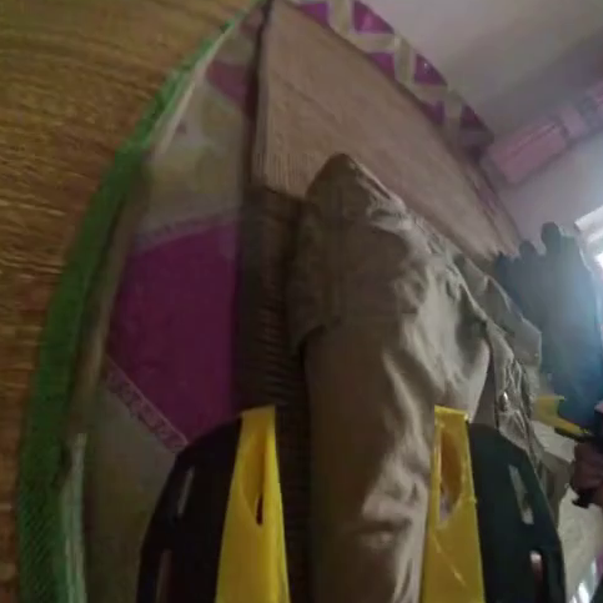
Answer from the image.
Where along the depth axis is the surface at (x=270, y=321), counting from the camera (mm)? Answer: The depth is 244 mm.
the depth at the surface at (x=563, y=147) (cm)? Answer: Estimated at 162.9 cm.
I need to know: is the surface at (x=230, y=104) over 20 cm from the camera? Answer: yes
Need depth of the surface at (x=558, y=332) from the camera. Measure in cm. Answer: The surface at (x=558, y=332) sits about 62.8 cm away.
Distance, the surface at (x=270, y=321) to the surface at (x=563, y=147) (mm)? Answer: That's roughly 2242 mm.
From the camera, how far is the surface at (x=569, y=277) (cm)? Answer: Around 62.7 cm.
